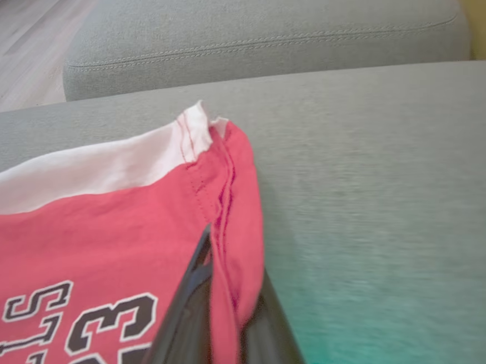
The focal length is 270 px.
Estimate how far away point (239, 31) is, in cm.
32.2
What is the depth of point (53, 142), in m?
0.193
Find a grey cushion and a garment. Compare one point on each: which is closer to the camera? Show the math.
Grey cushion: pixel (166, 36), depth ~ 34.1 cm
Garment: pixel (20, 294), depth ~ 10.6 cm
Compare the depths: 10.6 < 34.1
Answer: garment
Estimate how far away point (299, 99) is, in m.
0.186
